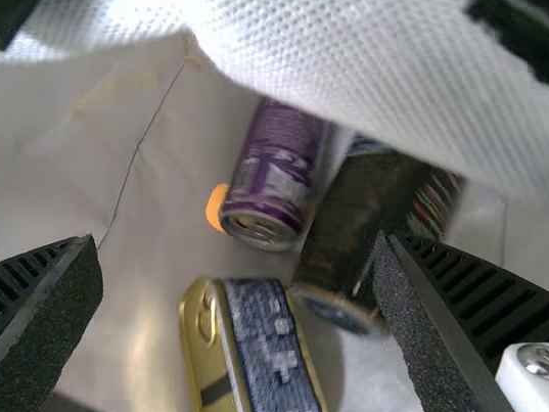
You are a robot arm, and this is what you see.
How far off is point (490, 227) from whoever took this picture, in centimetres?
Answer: Around 27.5 cm
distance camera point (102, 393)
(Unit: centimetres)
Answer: Around 25.8 cm
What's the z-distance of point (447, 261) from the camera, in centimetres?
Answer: Around 9.5 cm
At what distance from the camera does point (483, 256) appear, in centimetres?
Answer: Around 26.6 cm
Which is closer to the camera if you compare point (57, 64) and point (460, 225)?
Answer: Point (460, 225)
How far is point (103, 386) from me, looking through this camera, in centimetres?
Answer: Around 26.1 cm
